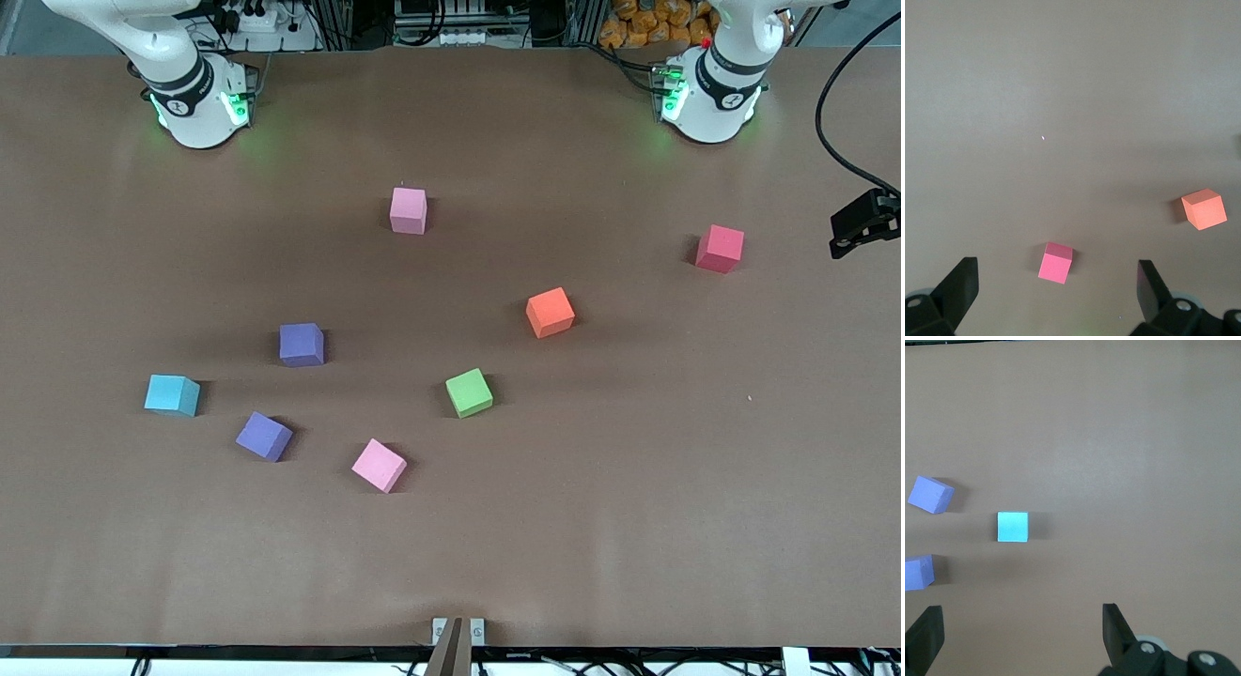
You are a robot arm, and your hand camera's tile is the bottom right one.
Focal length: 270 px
Operator: Range to the light blue cube near (1012, 525)? Answer in centimetres.
Robot: 53.8
Operator: gripper aperture needed for the light blue cube near (1012, 525)? Answer in centimetres.
Robot: 6.3
